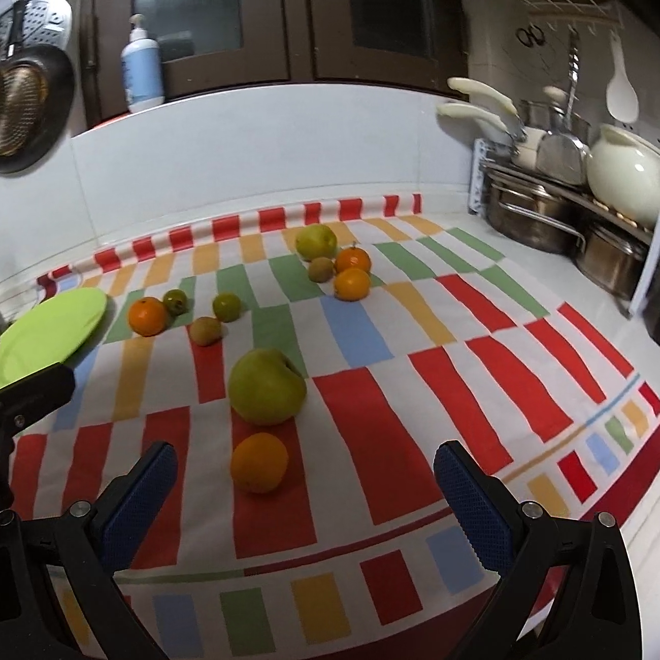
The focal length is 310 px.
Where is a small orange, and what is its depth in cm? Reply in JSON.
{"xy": [259, 462], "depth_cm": 15.7}
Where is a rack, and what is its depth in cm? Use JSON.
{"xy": [556, 224], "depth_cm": 35.2}
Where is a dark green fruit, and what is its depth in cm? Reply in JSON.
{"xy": [175, 301], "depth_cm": 30.3}
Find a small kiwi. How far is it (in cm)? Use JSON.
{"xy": [321, 269], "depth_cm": 33.3}
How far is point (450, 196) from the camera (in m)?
0.53
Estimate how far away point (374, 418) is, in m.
0.20
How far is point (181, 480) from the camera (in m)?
0.17
